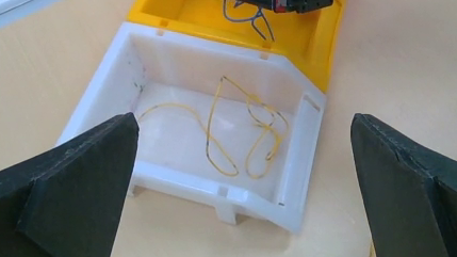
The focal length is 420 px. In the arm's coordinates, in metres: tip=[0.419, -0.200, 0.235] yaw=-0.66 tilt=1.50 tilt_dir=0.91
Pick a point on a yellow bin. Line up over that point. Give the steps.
Yellow bin: at (177, 1)
Spot straight below the gripper: (253, 254)
Gap right in the image ≈ -0.078 m
Gap up in the image ≈ 0.239 m
Image right, in the arm's axes = (cos(yaw), sin(yaw)) = (cos(-0.66), sin(-0.66)) = (0.790, -0.613)
Image up, in the arm's axes = (-sin(yaw), cos(yaw)) = (0.613, 0.790)
Move = gap right * image right + gap up * image up = -0.078 * (0.790, -0.613) + 0.239 * (0.613, 0.790) = (0.085, 0.237) m
New position = tip + move = (0.419, -0.200) + (0.085, 0.237) = (0.504, 0.037) m
Length of the move = sqrt(0.085^2 + 0.237^2) = 0.252 m
Lined up before moving (within 0.02 m)? 0.252 >= 0.02, so no
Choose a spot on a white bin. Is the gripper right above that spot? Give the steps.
White bin: at (151, 65)
Spot straight below the gripper: (253, 254)
Gap right in the image ≈ -0.092 m
Gap up in the image ≈ 0.154 m
Image right, in the arm's axes = (cos(yaw), sin(yaw)) = (cos(-0.66), sin(-0.66)) = (0.790, -0.613)
Image up, in the arm's axes = (-sin(yaw), cos(yaw)) = (0.613, 0.790)
Move = gap right * image right + gap up * image up = -0.092 * (0.790, -0.613) + 0.154 * (0.613, 0.790) = (0.022, 0.178) m
New position = tip + move = (0.419, -0.200) + (0.022, 0.178) = (0.441, -0.022) m
Length of the move = sqrt(0.022^2 + 0.178^2) = 0.179 m
Lined up (within 0.02 m)? 0.179 >= 0.02, so no
